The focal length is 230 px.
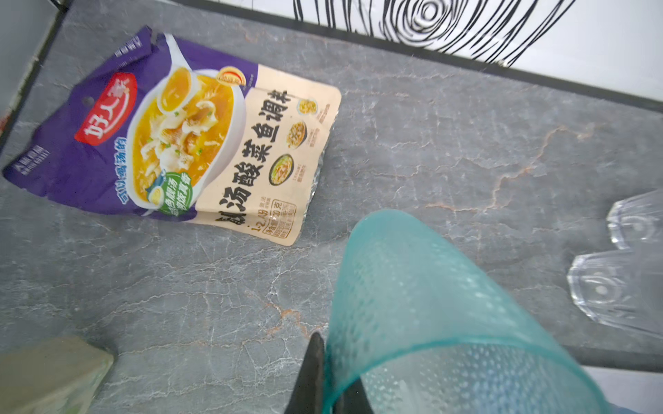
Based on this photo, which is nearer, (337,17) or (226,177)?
(226,177)

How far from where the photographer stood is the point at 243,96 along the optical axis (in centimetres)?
22.1

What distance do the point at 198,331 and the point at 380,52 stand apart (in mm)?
329

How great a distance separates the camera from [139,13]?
247 mm

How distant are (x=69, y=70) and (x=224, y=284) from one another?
0.247 meters

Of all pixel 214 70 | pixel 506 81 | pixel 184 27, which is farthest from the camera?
pixel 506 81

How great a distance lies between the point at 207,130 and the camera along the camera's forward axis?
20.5 centimetres

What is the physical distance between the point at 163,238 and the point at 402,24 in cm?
35.4

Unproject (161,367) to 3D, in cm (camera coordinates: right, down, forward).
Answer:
(-13.1, 11.6, 18.0)

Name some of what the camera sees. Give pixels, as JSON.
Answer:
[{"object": "teal tumbler", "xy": [413, 287]}]

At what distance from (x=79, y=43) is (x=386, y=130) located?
0.321 meters

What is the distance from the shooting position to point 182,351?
185 millimetres

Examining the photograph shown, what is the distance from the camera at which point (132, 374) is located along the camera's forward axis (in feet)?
0.580

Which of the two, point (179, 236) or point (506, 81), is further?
point (506, 81)

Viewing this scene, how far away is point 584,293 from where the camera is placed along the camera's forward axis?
24.1 cm

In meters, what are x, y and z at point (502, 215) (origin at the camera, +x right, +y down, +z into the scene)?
(0.187, 0.007, 0.250)

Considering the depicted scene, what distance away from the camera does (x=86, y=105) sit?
21.0cm

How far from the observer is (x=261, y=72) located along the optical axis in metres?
0.229
